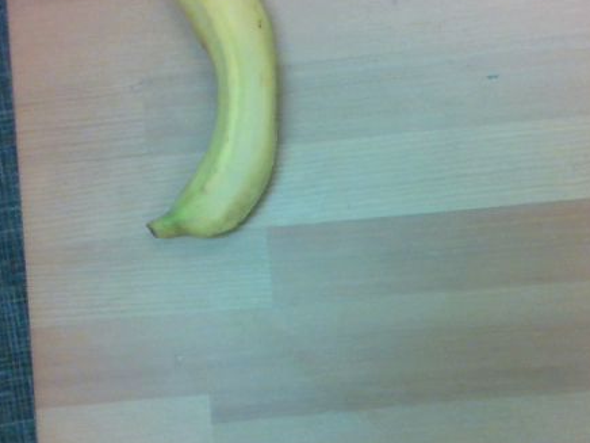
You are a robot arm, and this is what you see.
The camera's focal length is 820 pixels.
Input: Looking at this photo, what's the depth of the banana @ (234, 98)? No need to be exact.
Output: 17 inches
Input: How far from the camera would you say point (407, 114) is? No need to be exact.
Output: 18 inches
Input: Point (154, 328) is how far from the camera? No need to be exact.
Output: 18 inches
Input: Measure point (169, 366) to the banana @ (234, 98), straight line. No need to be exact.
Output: 6 inches
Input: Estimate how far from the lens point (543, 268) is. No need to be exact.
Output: 17 inches
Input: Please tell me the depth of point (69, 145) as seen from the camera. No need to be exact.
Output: 18 inches
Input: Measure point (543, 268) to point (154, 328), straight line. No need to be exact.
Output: 8 inches
